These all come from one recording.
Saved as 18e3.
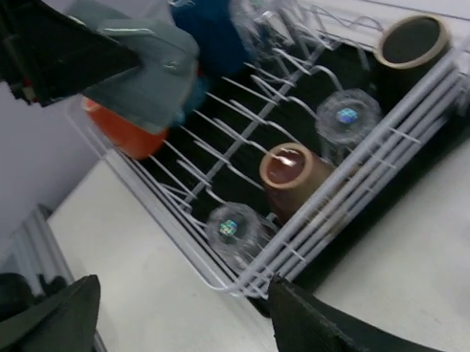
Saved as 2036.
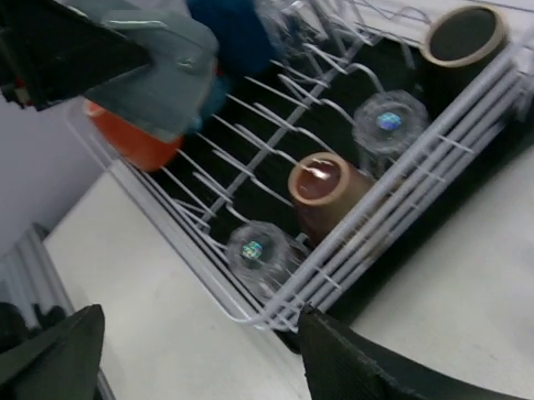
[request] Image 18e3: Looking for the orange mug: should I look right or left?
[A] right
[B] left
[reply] B
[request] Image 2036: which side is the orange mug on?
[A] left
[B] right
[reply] A
